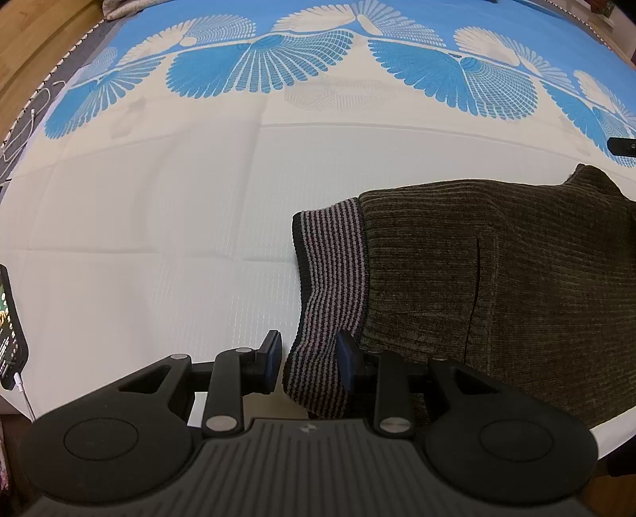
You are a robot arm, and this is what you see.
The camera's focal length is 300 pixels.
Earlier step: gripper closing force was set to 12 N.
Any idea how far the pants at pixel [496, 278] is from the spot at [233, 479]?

about 190 mm

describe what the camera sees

A black two-fingered gripper is over a dark brown ribbed garment with a striped band, lying on a white and blue patterned cover.

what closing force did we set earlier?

12 N

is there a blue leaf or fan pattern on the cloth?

Yes, along the far side.

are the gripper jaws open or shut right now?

The gripper jaws are open.

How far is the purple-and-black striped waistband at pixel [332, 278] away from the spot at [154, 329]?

about 149 mm

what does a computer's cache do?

It keeps frequently used data close at hand so it can be accessed faster.

